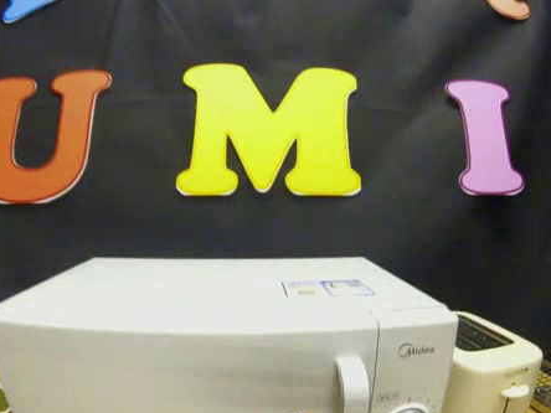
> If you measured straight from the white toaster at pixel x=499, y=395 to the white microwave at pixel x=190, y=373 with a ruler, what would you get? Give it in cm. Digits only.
30.8
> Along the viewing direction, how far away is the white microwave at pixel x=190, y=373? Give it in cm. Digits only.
25.6
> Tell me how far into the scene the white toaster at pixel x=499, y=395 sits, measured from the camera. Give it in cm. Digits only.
31.5
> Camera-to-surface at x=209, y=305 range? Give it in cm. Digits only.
31.0
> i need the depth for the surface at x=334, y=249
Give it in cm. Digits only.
72.5
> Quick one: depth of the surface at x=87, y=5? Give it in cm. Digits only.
67.8
